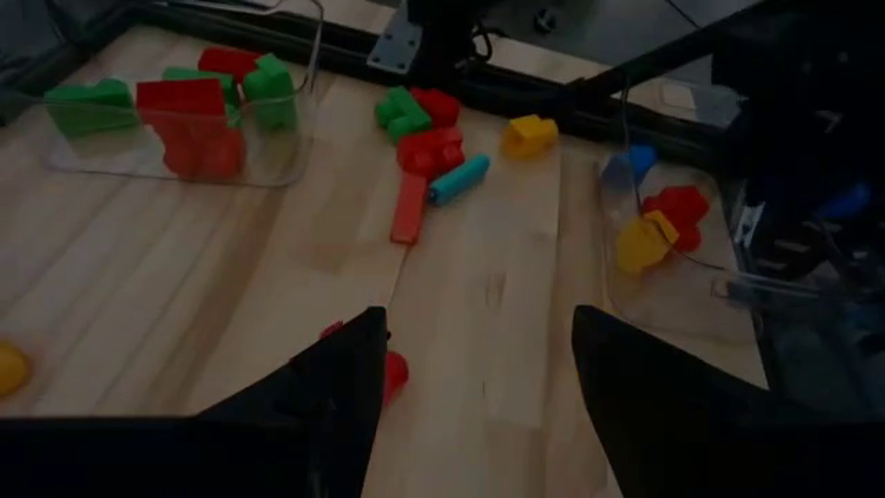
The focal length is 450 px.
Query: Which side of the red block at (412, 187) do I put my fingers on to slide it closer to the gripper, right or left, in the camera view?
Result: Left
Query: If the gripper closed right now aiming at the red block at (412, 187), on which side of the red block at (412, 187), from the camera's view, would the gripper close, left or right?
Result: Right
